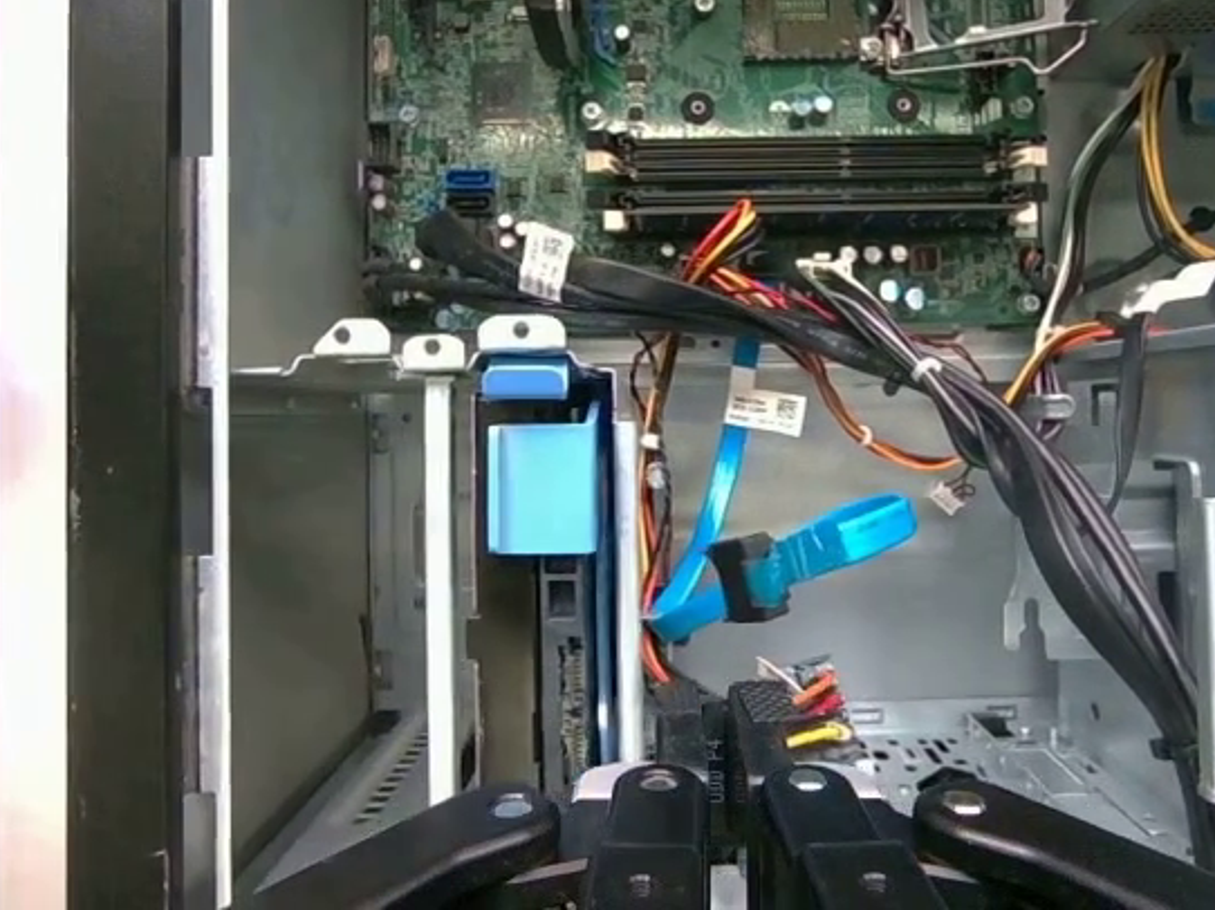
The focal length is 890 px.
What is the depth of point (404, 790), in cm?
24.0
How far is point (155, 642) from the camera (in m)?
0.161
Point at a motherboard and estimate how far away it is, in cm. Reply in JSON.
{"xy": [637, 34], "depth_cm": 32.3}
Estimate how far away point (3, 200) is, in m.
0.339
